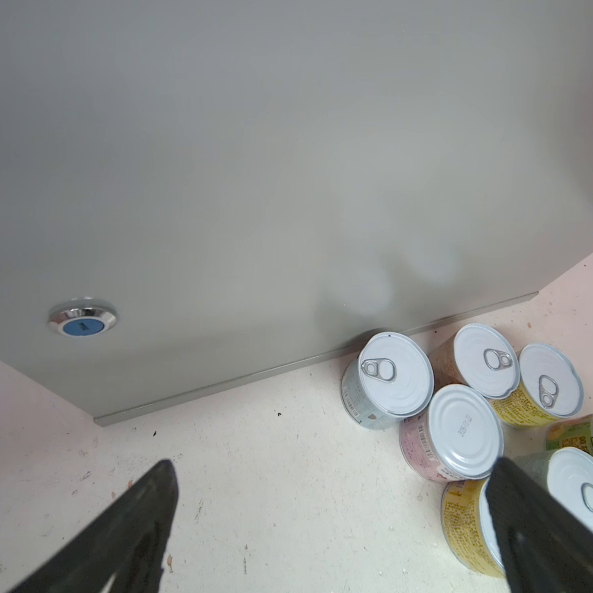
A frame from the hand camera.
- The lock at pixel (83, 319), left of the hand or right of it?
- Left for the lock at pixel (83, 319).
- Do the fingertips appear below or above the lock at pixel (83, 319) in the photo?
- The fingertips appear below the lock at pixel (83, 319) in the photo.
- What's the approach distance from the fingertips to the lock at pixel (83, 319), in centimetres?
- It's 7.2cm.
